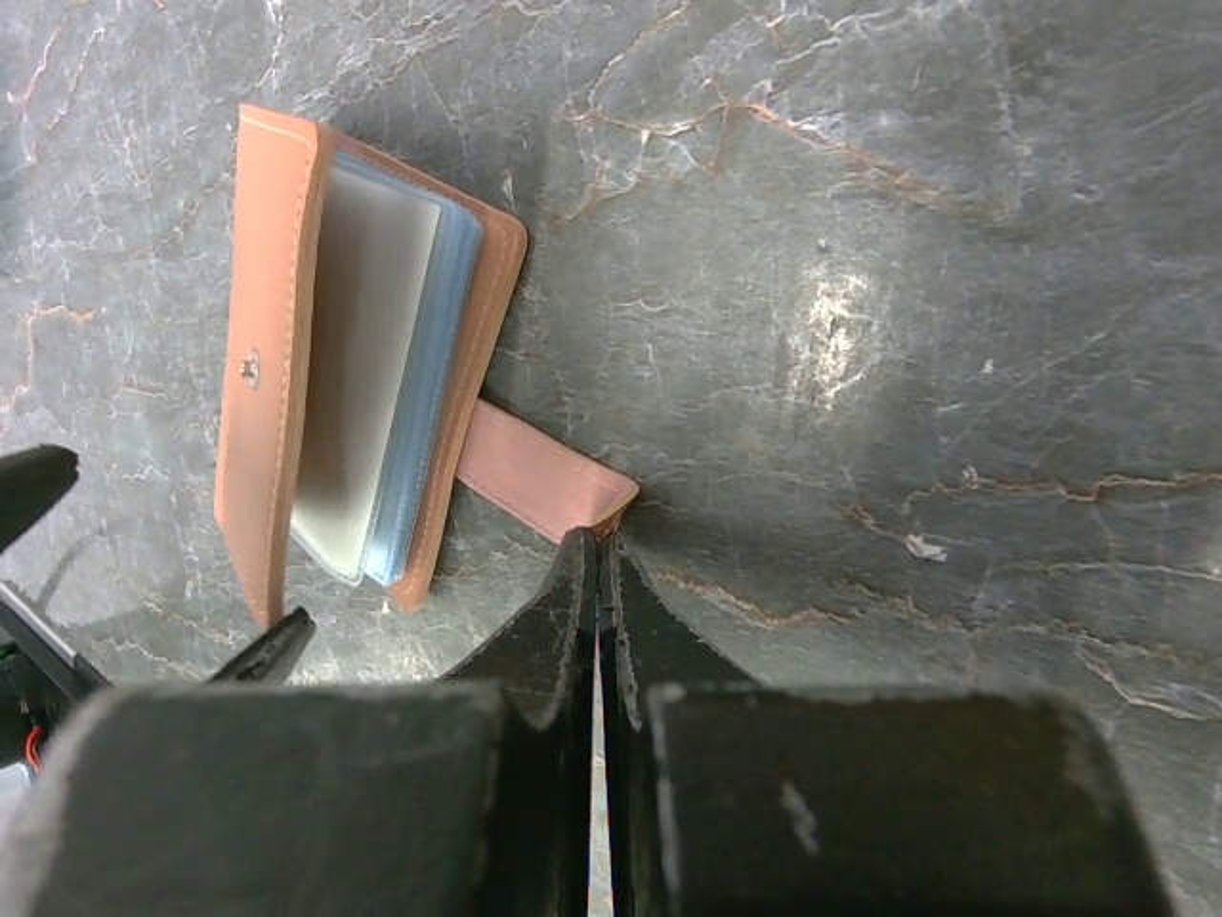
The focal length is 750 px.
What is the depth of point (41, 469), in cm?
15.8
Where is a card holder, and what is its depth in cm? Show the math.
Position in the image: (375, 276)
Endpoints: (274, 113), (440, 540)
Size in the image = √((440 − 274)² + (540 − 113)²) = 458 px
Physical size ≈ 9.9 cm
Distance from the camera = focal length × physical size / size in the image = 750 × 9.9 / 458 = 16.2 cm
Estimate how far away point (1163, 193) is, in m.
0.10
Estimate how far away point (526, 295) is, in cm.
16.1
